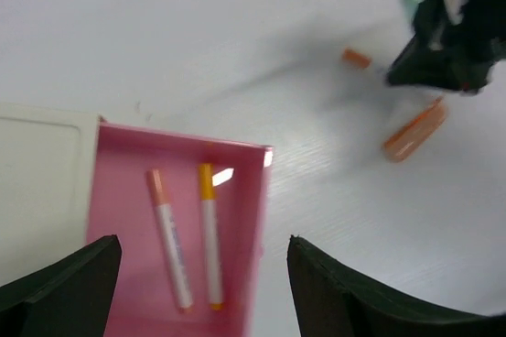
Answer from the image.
In this wrist-cam shot, is the pink box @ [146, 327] on the left or the right side of the fingers? Answer: left
Which way should the end effector shift to line up with the orange cap @ [159, 195], left or right? Answer: left
how far do the fingers have to go forward to get to the yellow-capped pen @ [206, 169]
[mm] Answer: 128 millimetres
What's the distance to the pink box from the camera position? [mm] Answer: 278 millimetres
How far is the orange cap @ [159, 195] in front of your fingers, counting only the gripper's forward direction? [mm] Answer: 110 millimetres
